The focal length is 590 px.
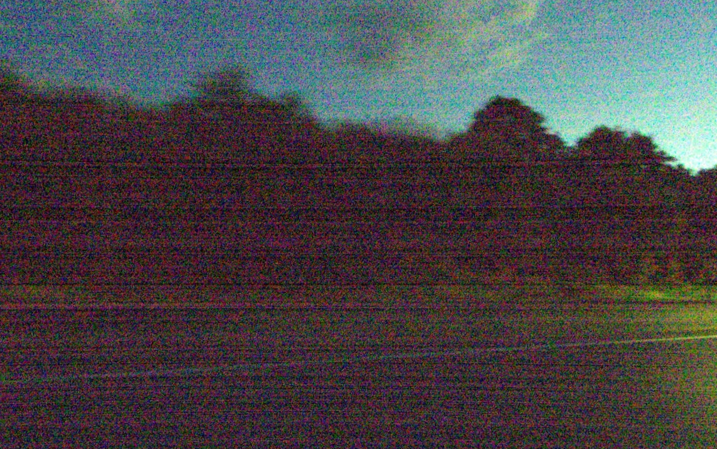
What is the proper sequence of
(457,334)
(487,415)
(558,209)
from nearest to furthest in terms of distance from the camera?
(487,415) < (457,334) < (558,209)

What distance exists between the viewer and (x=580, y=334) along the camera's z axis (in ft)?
52.3

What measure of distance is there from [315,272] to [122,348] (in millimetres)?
29192

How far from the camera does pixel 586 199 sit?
174ft

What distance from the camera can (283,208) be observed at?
39066mm

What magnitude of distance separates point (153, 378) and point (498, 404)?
456 cm

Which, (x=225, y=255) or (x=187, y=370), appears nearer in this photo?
(x=187, y=370)

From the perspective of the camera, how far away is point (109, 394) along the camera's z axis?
22.2ft

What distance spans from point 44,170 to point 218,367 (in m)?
22.2

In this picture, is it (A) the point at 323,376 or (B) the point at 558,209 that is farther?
(B) the point at 558,209

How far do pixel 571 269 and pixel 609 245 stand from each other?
14.1 feet

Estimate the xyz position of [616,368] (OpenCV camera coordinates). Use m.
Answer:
(4.40, 2.39, 10.44)

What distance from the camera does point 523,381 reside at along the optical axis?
345 inches

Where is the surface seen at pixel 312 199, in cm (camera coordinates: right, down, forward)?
(-283, -146, 3558)

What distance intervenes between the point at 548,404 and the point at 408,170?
1382 inches

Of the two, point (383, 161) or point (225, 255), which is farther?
point (383, 161)

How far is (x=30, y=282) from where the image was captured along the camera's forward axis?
1072 inches

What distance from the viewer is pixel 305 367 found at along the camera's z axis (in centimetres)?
930

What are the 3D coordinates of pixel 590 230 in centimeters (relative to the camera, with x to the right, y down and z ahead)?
(1992, 64, 5353)

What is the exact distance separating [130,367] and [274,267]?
2867 centimetres

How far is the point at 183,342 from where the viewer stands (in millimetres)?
9718

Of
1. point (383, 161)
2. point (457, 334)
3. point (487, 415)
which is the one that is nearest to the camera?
point (487, 415)

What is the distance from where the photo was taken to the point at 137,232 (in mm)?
33648
